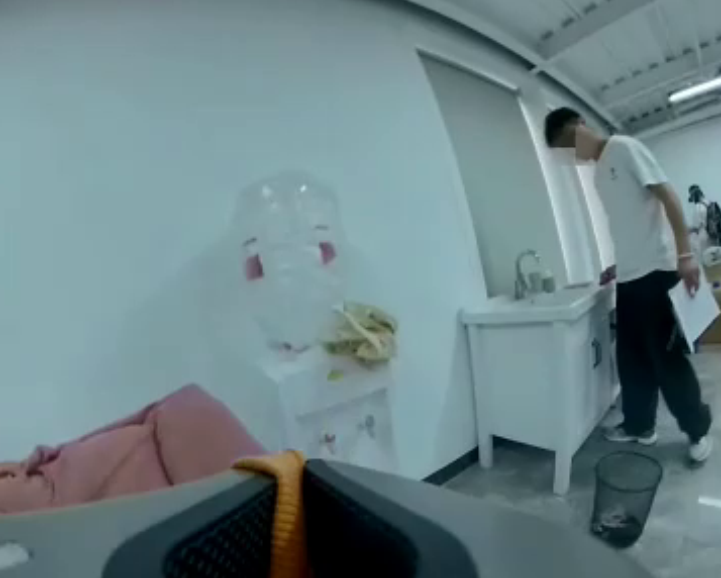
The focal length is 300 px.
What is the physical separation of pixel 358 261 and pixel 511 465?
1164 millimetres

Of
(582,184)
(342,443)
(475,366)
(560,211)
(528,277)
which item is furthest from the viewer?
(582,184)

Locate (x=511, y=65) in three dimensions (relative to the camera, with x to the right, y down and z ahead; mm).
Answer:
(1388, -1974, 2342)

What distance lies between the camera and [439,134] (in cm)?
151.9

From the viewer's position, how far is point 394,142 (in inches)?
53.12

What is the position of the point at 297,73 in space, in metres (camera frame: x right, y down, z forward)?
(-0.237, -0.927, 1.159)

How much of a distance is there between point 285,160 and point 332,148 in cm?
21.3

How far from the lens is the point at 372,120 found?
130.9cm

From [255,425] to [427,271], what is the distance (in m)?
0.91

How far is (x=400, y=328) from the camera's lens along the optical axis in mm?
1206

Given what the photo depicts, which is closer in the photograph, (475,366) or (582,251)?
(475,366)

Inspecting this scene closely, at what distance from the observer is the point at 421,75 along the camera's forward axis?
1558 mm

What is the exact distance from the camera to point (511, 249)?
1841 millimetres

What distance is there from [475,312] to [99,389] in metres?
1.43

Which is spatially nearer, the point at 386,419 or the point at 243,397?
the point at 386,419

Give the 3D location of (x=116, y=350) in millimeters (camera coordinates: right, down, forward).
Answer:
(-708, 171, 705)

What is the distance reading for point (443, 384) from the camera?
1.28m

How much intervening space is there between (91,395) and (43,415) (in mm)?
178

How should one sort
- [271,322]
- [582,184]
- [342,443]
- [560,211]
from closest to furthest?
[342,443] → [271,322] → [560,211] → [582,184]

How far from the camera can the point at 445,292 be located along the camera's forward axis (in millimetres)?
1356

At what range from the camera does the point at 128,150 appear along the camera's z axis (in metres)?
0.79

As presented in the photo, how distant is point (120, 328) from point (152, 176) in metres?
0.50
